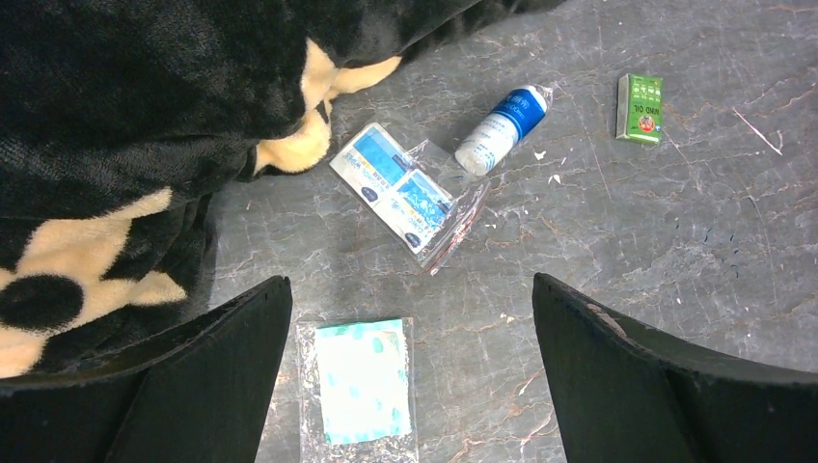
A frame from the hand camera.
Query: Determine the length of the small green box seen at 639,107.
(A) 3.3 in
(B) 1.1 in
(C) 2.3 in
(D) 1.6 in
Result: C
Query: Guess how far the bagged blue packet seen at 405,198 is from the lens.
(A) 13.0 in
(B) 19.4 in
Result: A
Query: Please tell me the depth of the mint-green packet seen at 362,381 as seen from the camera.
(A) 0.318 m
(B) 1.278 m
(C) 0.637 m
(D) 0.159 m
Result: A
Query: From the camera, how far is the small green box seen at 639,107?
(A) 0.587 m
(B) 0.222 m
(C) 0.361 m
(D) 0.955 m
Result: C
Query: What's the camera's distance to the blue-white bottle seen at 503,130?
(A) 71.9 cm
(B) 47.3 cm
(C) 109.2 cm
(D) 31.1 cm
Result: D
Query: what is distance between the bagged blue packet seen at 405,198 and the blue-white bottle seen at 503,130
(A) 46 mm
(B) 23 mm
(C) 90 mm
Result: C
